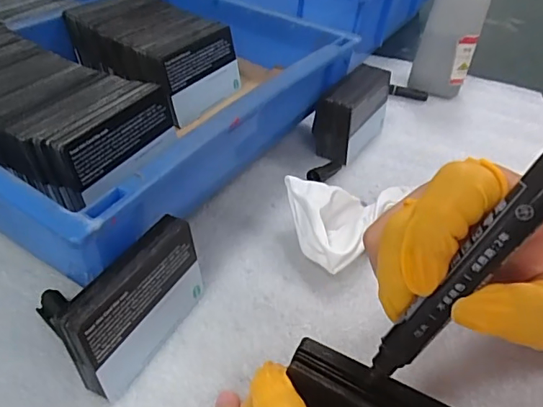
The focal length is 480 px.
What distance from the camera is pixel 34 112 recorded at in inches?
10.46

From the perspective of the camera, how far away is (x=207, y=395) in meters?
0.24

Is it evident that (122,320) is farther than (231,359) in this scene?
No

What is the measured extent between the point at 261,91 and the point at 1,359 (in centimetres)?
21.8

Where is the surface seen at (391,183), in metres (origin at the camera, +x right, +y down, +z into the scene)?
(0.096, -0.016, 0.397)

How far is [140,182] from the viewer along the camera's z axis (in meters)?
0.23

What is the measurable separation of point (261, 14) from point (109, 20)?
0.13 metres

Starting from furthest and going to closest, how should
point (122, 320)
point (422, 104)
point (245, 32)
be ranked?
point (422, 104), point (245, 32), point (122, 320)

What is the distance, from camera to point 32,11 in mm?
435

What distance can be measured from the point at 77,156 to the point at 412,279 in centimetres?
18.0

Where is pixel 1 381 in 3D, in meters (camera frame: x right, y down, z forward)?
(-0.135, 0.089, 0.227)

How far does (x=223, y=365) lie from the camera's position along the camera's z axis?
0.25 meters

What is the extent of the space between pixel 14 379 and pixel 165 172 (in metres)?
0.13

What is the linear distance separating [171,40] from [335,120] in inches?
5.51

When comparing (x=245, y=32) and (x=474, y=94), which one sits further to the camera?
(x=474, y=94)

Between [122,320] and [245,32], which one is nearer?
[122,320]

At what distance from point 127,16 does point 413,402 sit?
341mm

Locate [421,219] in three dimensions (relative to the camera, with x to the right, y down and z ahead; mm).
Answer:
(51, 6, 166)

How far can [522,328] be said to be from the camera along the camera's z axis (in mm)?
163

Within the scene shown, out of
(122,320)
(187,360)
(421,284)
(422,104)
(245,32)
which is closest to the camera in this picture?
(421,284)

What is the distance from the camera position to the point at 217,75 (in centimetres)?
38.9

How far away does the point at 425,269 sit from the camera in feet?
0.55

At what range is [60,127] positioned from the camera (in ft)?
0.84
